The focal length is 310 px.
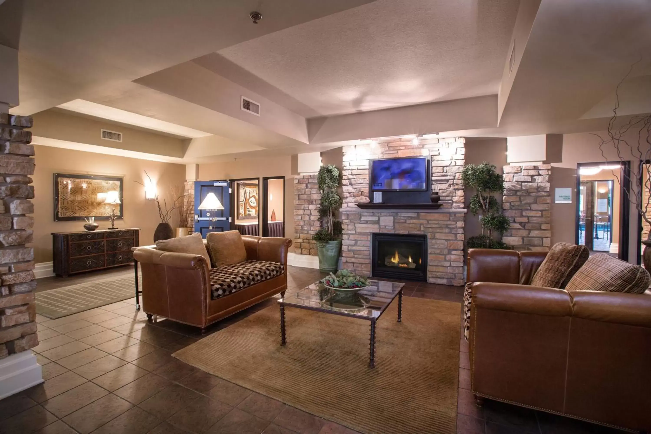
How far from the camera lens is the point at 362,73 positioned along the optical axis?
3.52m

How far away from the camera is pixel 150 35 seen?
198 centimetres

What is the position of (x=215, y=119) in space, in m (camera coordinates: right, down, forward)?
(-1.38, -1.22, 3.93)

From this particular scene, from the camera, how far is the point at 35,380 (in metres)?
2.16

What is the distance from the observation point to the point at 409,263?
5.34 meters

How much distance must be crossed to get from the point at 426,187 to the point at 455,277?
149cm

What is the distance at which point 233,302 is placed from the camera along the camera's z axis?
10.8 ft

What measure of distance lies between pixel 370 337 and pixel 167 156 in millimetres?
6026

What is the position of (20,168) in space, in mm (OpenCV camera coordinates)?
(-2100, -337, 2156)

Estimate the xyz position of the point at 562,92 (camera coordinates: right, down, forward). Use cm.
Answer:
(221, -116, 292)

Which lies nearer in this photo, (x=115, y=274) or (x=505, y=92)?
(x=505, y=92)

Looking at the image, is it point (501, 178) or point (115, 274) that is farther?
point (115, 274)

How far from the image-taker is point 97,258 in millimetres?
5688

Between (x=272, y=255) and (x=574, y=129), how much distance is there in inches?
173

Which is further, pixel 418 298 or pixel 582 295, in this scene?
pixel 418 298

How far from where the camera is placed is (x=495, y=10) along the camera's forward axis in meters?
2.38

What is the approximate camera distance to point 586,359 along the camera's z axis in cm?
164

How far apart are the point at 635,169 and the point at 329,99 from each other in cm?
420

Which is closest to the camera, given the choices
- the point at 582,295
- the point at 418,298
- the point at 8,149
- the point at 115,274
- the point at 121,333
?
the point at 582,295

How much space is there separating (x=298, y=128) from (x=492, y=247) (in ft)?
11.6

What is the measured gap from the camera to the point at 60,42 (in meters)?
2.05

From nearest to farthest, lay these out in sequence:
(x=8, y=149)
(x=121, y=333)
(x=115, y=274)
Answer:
(x=8, y=149), (x=121, y=333), (x=115, y=274)

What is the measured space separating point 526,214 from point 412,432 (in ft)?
13.4
